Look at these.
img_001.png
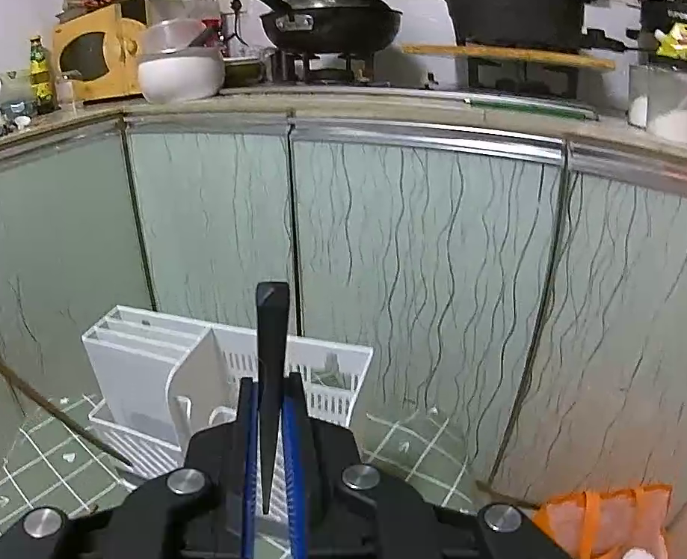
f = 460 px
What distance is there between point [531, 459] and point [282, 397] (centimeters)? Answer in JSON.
{"result_cm": 79.0}

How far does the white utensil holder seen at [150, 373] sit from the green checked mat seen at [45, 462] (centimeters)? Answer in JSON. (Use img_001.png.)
{"result_cm": 24.1}

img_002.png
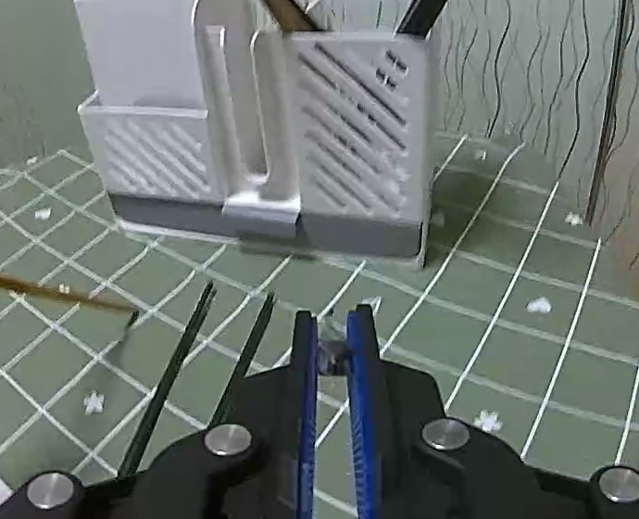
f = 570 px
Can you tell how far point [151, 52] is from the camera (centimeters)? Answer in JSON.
{"result_cm": 33.8}

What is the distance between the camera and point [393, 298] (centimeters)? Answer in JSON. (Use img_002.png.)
{"result_cm": 35.7}

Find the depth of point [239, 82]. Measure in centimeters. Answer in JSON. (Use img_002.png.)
{"result_cm": 31.8}

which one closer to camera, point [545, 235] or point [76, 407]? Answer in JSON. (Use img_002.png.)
{"result": "point [76, 407]"}

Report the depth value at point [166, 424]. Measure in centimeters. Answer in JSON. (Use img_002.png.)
{"result_cm": 29.4}

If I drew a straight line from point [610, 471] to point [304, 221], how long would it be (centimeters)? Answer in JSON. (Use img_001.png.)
{"result_cm": 71.9}

